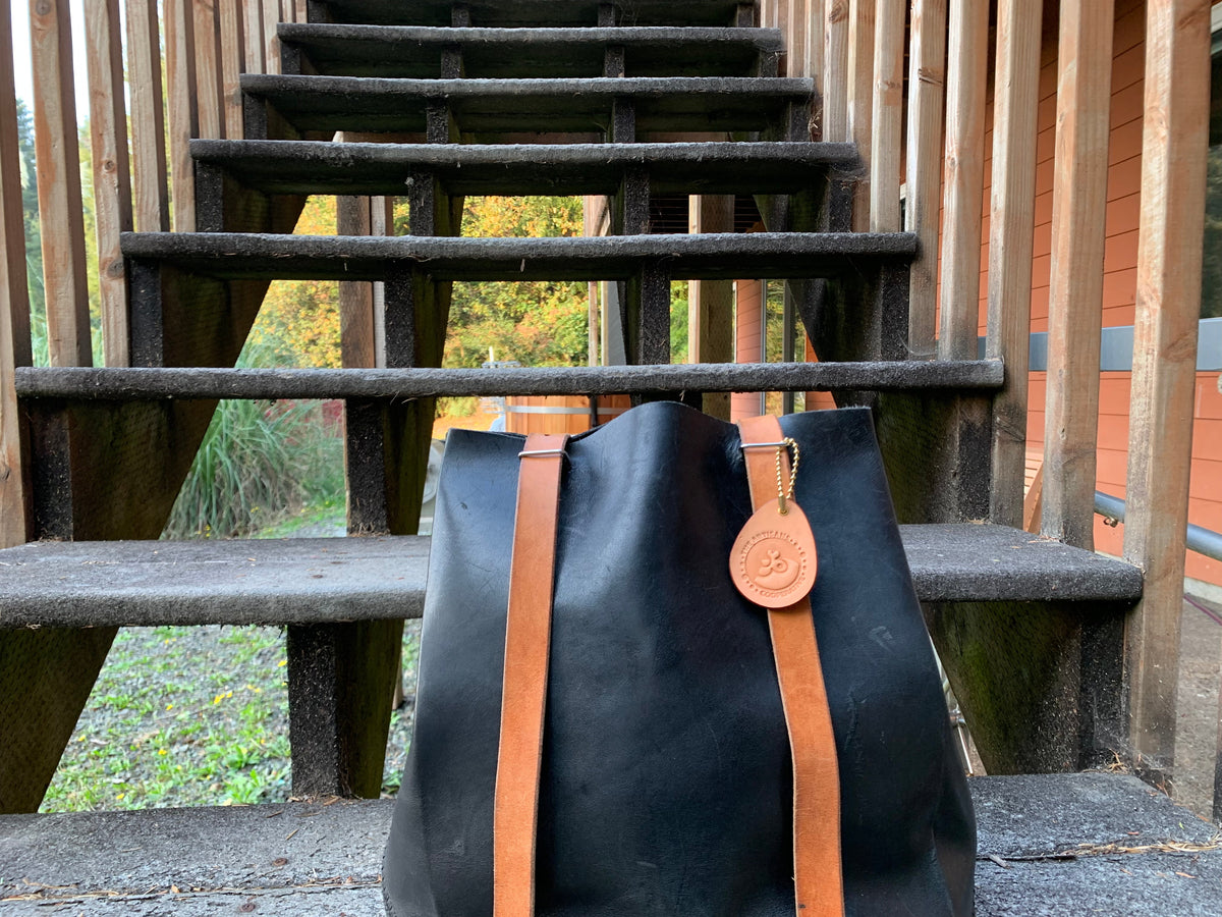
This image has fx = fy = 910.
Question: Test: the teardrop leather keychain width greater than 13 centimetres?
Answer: No.

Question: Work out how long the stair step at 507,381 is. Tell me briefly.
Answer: Roughly 110.2 centimetres at its longest.

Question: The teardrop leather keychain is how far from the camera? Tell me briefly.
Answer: Close to 65.6 centimetres.

